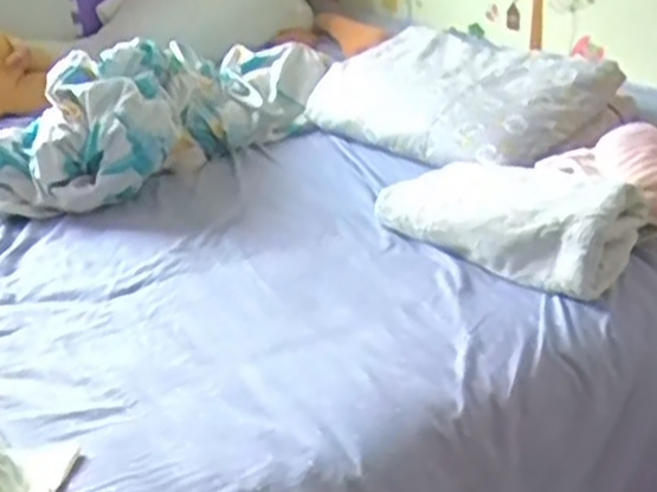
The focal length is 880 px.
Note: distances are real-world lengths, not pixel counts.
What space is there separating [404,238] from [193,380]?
16.19 inches

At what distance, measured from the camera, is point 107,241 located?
1351mm

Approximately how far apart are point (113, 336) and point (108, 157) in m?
0.362

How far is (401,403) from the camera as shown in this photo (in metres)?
0.961

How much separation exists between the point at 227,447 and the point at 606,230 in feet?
1.819

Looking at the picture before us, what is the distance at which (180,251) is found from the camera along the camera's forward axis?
1295 millimetres

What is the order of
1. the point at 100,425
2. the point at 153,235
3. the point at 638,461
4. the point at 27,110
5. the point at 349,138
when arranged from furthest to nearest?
the point at 27,110 → the point at 349,138 → the point at 153,235 → the point at 638,461 → the point at 100,425

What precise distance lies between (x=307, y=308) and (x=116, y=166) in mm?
428

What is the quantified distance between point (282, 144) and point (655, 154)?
28.67 inches

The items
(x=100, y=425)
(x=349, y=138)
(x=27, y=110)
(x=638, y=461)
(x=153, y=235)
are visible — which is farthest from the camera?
(x=27, y=110)

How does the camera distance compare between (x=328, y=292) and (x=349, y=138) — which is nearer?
(x=328, y=292)

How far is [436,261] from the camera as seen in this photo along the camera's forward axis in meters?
1.225

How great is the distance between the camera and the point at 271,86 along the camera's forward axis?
1744 mm

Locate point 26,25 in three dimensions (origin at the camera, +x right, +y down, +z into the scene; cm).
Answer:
(-75.1, -54.9, 220.4)

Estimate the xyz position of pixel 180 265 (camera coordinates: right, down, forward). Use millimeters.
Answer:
(-211, 28, 1261)

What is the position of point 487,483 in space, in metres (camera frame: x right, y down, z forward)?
(0.171, 0.256, 0.947)

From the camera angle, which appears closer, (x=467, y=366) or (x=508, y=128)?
(x=467, y=366)

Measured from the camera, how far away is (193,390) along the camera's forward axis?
997 mm

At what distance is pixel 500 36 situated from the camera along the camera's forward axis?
191.8 centimetres

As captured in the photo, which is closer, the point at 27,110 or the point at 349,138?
the point at 349,138

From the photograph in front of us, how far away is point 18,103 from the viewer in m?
1.898

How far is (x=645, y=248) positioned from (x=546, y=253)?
18.5 centimetres

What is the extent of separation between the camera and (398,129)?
5.089 ft
